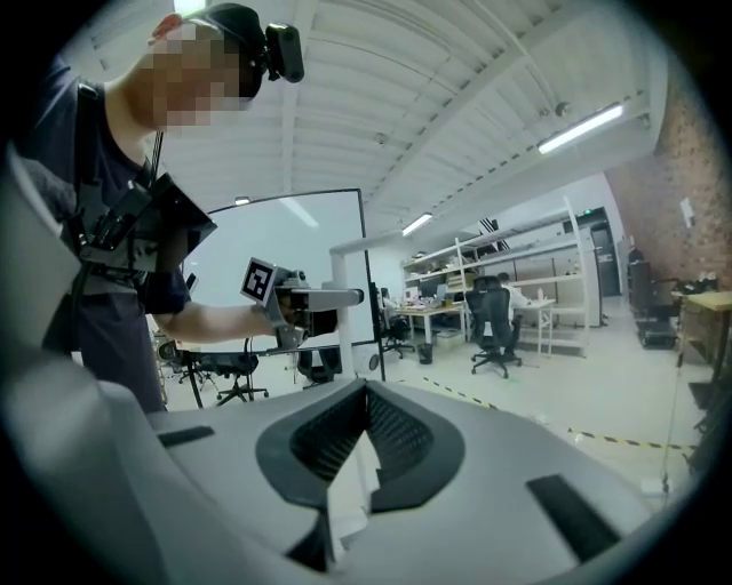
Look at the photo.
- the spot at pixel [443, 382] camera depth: 68.9 inches
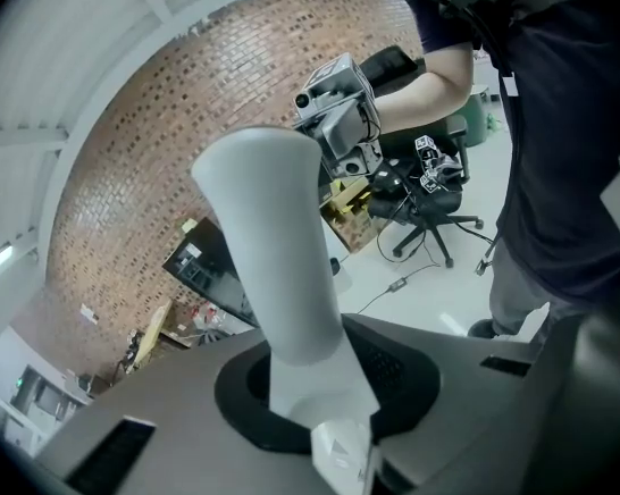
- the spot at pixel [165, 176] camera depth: 45.0 inches
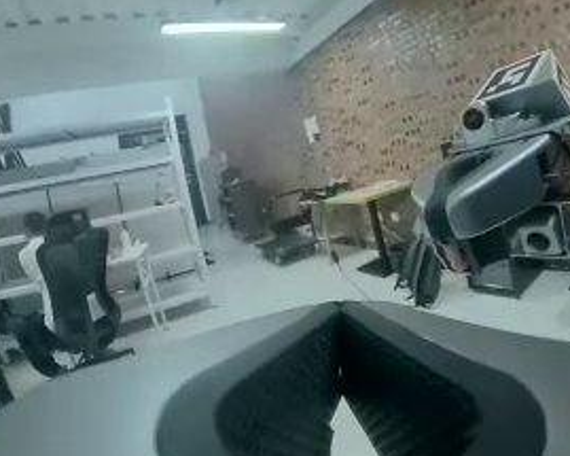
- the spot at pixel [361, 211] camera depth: 141.2 inches
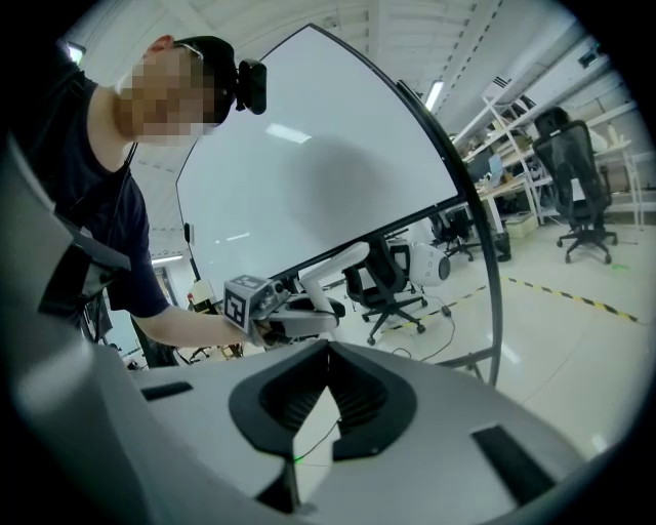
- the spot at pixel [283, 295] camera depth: 10.6 inches
